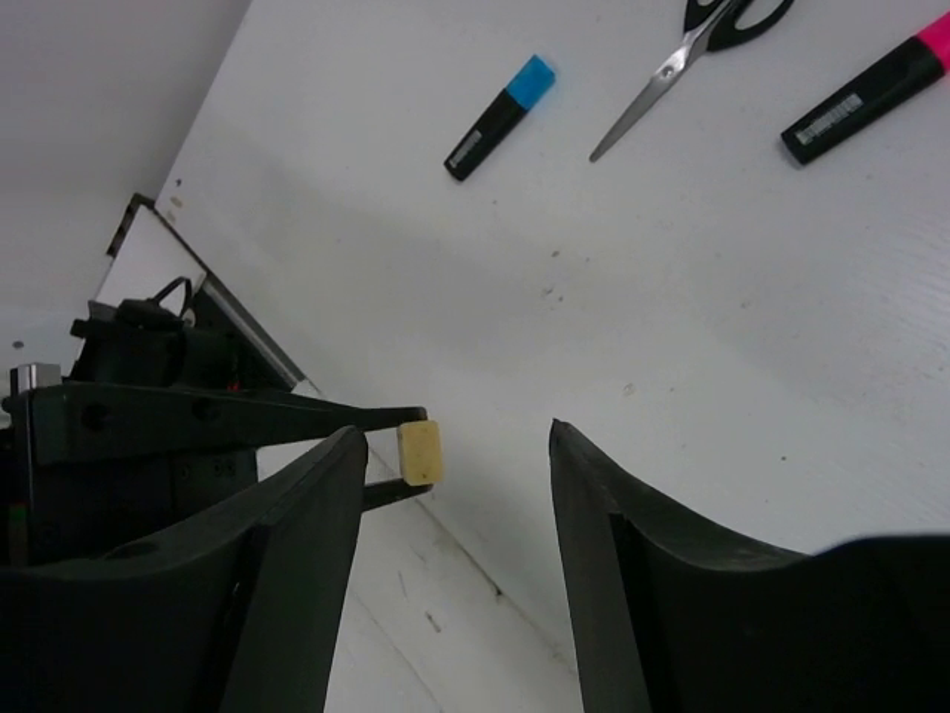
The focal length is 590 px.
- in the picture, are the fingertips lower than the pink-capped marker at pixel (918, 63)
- yes
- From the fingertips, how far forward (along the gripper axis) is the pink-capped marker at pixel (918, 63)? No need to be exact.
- 0.22 meters
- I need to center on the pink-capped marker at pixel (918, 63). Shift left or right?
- right
